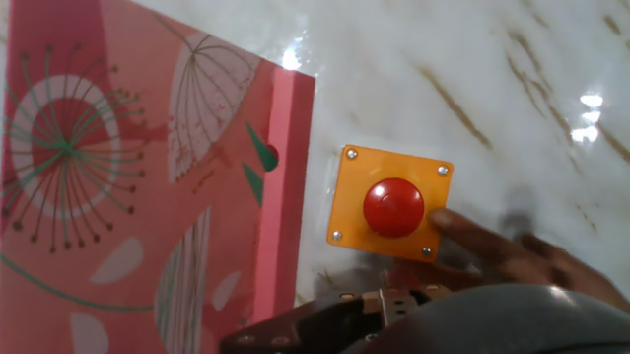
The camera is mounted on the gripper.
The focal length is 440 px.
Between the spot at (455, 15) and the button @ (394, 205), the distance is 0.163 metres.
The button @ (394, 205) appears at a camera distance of 0.356 metres.
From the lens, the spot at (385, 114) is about 0.371 metres away.
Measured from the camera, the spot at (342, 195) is 0.368 metres away.
